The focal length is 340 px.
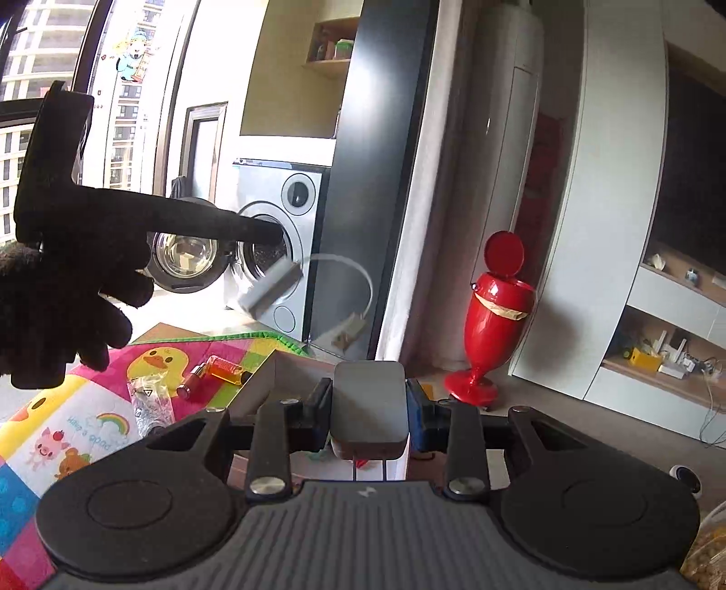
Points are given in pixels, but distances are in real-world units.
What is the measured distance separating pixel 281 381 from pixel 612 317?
1563mm

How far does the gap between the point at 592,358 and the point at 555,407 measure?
315 mm

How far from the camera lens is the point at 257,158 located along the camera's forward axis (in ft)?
4.95

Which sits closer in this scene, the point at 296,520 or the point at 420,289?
the point at 296,520

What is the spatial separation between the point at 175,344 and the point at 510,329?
3.585 ft

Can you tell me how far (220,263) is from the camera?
1660 mm

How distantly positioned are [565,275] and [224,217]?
5.229ft

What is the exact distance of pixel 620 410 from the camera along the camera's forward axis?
1.39m

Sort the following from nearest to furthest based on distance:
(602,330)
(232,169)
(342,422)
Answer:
(342,422) → (602,330) → (232,169)

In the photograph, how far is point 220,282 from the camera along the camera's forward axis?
180.5 cm

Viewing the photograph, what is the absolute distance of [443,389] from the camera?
4.812 feet

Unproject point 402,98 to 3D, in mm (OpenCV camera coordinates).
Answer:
(129, -786, 1101)

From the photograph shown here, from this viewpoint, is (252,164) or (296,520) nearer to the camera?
(296,520)

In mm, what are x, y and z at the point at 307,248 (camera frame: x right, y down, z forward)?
(-268, -257, 1463)

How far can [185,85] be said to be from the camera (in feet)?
5.48

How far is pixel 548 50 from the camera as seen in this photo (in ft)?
4.03

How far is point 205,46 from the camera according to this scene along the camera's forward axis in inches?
59.64

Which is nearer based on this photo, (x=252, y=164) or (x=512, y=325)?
(x=512, y=325)

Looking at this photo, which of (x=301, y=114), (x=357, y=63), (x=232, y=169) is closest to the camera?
(x=357, y=63)

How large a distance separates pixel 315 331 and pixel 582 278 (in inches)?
51.43

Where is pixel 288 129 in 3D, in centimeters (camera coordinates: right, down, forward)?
(-47.6, -105.8, 178.3)

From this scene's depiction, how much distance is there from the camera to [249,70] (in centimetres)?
140.4

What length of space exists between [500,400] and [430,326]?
0.48m
